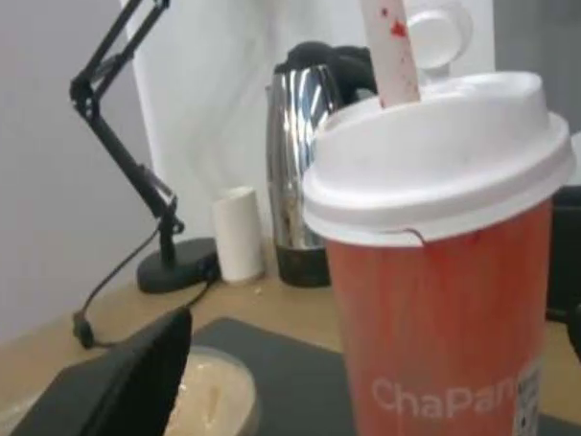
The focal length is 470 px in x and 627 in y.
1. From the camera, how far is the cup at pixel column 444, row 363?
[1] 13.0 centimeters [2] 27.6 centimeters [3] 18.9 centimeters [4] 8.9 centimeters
1
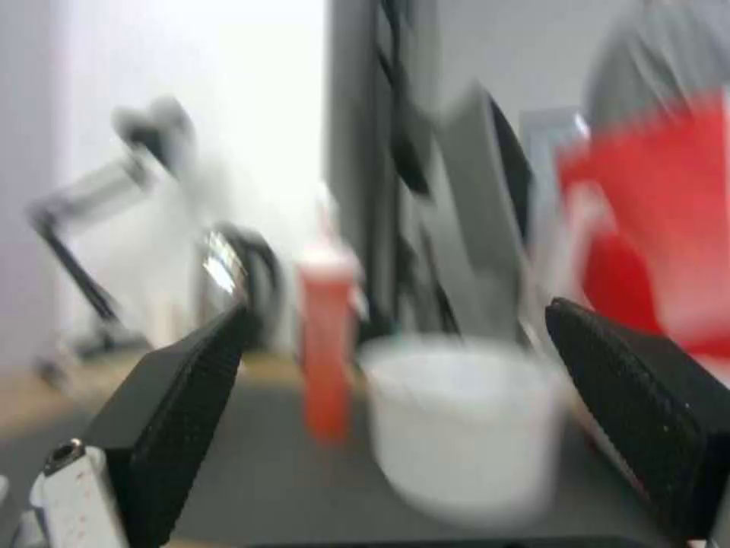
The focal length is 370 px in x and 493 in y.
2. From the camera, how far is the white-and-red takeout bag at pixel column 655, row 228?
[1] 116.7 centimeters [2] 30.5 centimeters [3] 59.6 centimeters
2
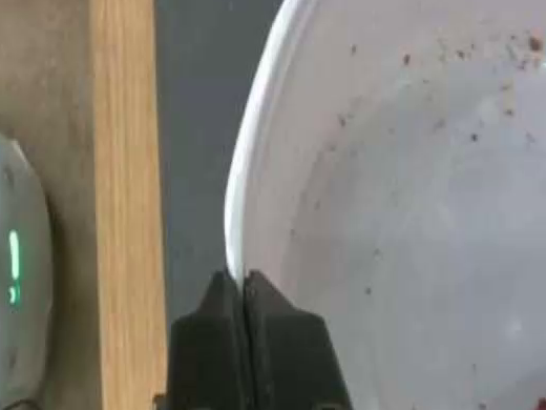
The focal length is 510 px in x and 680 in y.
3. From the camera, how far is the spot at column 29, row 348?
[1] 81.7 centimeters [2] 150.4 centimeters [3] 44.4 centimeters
1
